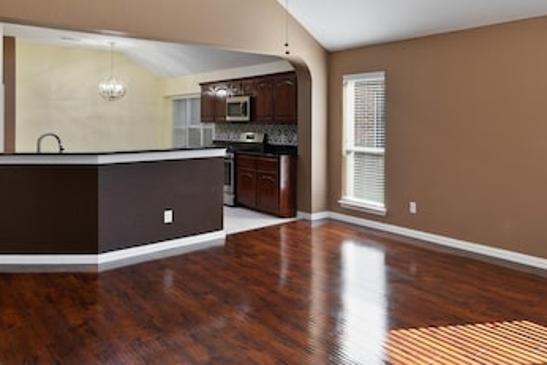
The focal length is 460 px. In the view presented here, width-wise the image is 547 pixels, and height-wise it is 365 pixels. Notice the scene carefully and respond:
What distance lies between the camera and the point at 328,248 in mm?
5107

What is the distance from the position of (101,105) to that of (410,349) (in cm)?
896

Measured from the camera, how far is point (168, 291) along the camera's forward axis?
4.12m

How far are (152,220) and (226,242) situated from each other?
906mm

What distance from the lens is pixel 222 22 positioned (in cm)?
493

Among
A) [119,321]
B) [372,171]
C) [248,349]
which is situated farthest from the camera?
[372,171]

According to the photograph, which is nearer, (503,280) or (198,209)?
(503,280)

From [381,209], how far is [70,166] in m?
3.45

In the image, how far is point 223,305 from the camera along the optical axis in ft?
12.3

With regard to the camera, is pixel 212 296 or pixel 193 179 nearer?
pixel 212 296

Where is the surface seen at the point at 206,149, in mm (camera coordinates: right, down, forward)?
(-733, -403, 5446)

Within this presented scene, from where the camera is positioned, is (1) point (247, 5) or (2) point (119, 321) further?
(1) point (247, 5)

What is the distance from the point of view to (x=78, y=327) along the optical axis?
351 centimetres

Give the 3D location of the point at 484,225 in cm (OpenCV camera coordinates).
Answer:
(221, 45, 458)

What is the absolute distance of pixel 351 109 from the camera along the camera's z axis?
20.0ft

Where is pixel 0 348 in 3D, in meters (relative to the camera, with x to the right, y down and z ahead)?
(-1.61, 0.98, 3.28)

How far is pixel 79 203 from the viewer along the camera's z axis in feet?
15.7

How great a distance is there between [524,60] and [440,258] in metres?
2.16

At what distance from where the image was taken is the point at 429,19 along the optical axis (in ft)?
14.8

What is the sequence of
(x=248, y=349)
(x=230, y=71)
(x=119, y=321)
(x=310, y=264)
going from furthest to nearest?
(x=230, y=71)
(x=310, y=264)
(x=119, y=321)
(x=248, y=349)

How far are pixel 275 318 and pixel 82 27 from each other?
2981 mm

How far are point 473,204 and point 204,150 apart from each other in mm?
3034

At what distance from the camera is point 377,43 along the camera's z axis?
5.49 meters
